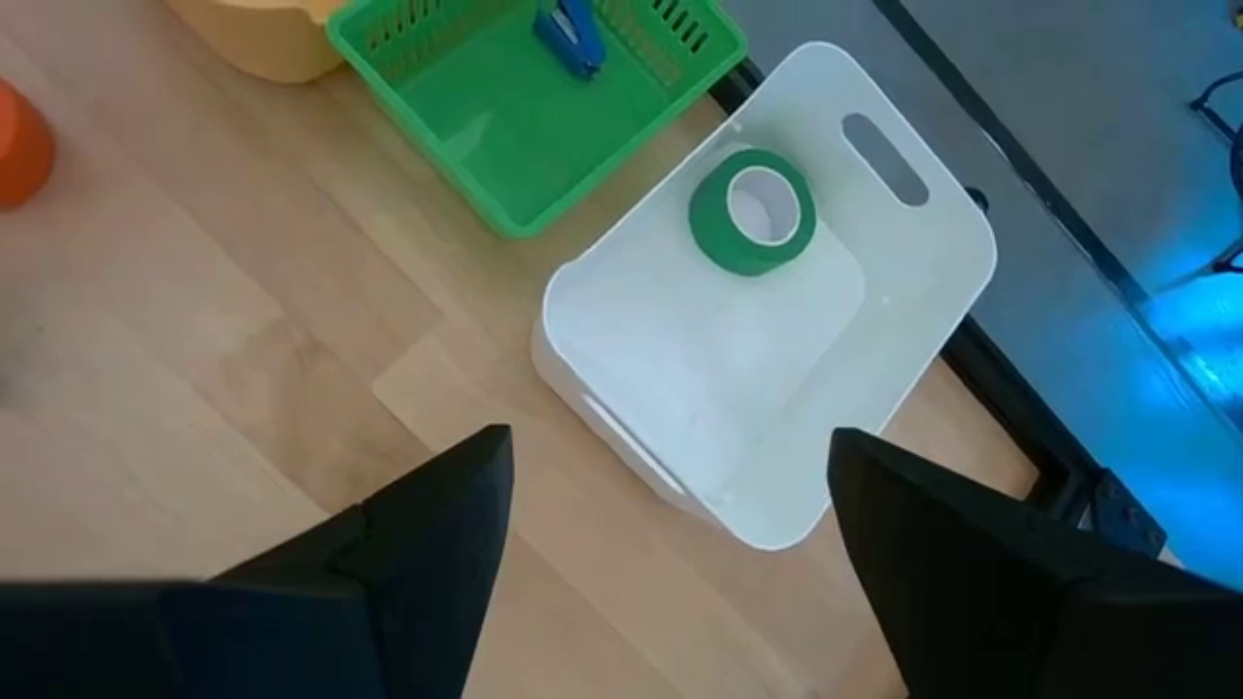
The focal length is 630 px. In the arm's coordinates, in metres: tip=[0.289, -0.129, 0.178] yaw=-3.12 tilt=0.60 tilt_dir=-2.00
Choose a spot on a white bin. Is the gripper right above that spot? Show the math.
White bin: pixel (884, 309)
Going straight down, the gripper lands at: (521, 457)
Error right in the picture ≈ 0.192 m
Error up in the picture ≈ 0.080 m
Picture right, in the arm's axes = (cos(yaw), sin(yaw)) = (cos(-3.12), sin(-3.12)) = (-1.000, -0.022)
Picture up, in the arm's axes = (-sin(yaw), cos(yaw)) = (0.022, -1.000)
Move = error right × picture right + error up × picture up = 0.192 × (-1.000, -0.022) + 0.080 × (0.022, -1.000) = (-0.190, -0.084) m
Goal = tip + move = (0.289, -0.129) + (-0.190, -0.084) = (0.099, -0.213) m
Distance to move = √((-0.190)² + (-0.084)²) = 0.208 m
Lined up (within 0.02 m)? 0.208 ≥ 0.02, so no
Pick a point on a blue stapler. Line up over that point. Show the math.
Blue stapler: pixel (570, 35)
Going straight down, the gripper lands at: (521, 457)
Error right in the picture ≈ 0.014 m
Error up in the picture ≈ 0.204 m
Picture right, in the arm's axes = (cos(yaw), sin(yaw)) = (cos(-3.12), sin(-3.12)) = (-1.000, -0.022)
Picture up, in the arm's axes = (-sin(yaw), cos(yaw)) = (0.022, -1.000)
Move = error right × picture right + error up × picture up = 0.014 × (-1.000, -0.022) + 0.204 × (0.022, -1.000) = (-0.010, -0.204) m
Goal = tip + move = (0.289, -0.129) + (-0.010, -0.204) = (0.279, -0.333) m
Distance to move = √((-0.010)² + (-0.204)²) = 0.204 m
Already lined up (within 0.02 m)? 0.204 ≥ 0.02, so no
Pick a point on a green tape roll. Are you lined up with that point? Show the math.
Green tape roll: pixel (754, 210)
Going straight down, the gripper lands at: (521, 457)
Error right in the picture ≈ 0.115 m
Error up in the picture ≈ 0.128 m
Picture right, in the arm's axes = (cos(yaw), sin(yaw)) = (cos(-3.12), sin(-3.12)) = (-1.000, -0.022)
Picture up, in the arm's axes = (-sin(yaw), cos(yaw)) = (0.022, -1.000)
Move = error right × picture right + error up × picture up = 0.115 × (-1.000, -0.022) + 0.128 × (0.022, -1.000) = (-0.112, -0.131) m
Goal = tip + move = (0.289, -0.129) + (-0.112, -0.131) = (0.177, -0.260) m
Distance to move = √((-0.112)² + (-0.131)²) = 0.172 m
Lined up (within 0.02 m)? 0.172 ≥ 0.02, so no
